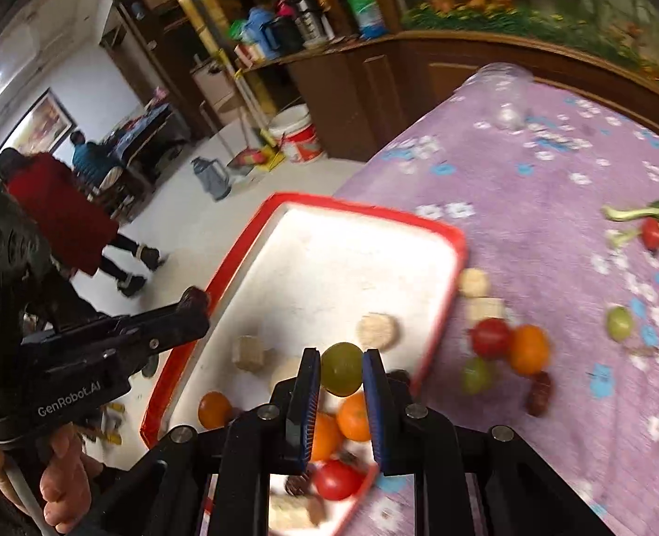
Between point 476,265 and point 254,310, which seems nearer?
point 476,265

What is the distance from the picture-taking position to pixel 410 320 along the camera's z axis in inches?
8.65

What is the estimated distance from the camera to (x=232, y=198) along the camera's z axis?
1.99 m

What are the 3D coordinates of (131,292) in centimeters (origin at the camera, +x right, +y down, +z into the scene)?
(-153.1, 16.9, 182.8)

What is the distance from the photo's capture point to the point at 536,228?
22.6cm

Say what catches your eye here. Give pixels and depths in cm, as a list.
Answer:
- orange [529, 350]: 15.0 cm
- tomato [337, 479]: 14.7 cm
- green grape-like fruit [342, 369]: 11.8 cm

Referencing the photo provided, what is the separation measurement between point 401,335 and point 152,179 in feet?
12.77

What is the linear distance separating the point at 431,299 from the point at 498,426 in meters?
0.17

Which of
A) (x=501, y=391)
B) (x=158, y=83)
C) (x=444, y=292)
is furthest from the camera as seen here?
(x=158, y=83)

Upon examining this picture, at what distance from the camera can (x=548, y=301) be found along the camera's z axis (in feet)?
0.61

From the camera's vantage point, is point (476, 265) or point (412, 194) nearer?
point (476, 265)

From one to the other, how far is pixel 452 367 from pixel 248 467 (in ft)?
0.58

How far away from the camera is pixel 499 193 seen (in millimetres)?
265

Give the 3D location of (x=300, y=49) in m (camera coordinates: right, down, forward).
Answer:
(-0.160, -1.151, 1.182)

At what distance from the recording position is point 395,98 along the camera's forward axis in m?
1.24

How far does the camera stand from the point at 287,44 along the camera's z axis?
1156 millimetres

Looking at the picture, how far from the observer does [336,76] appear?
118.4cm

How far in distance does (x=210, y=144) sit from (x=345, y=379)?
354.5cm
